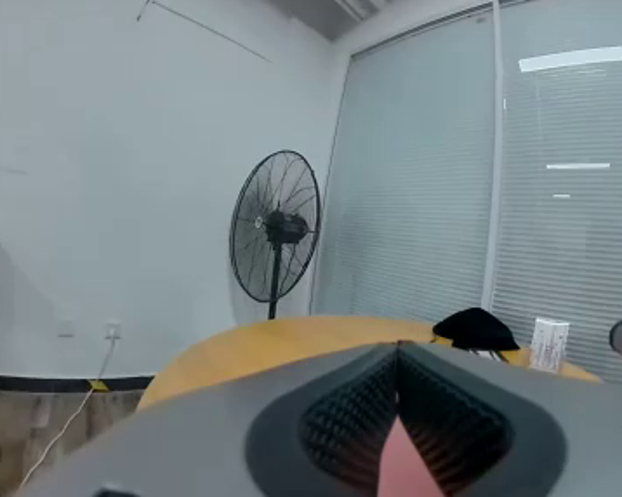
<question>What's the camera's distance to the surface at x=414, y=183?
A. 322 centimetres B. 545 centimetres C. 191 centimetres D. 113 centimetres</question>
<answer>D.</answer>
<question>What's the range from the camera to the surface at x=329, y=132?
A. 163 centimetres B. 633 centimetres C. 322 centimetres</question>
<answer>A.</answer>
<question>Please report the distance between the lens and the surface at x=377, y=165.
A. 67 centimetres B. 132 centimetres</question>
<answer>B.</answer>
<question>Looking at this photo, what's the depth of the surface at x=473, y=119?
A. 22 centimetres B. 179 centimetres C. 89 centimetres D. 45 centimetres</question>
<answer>C.</answer>
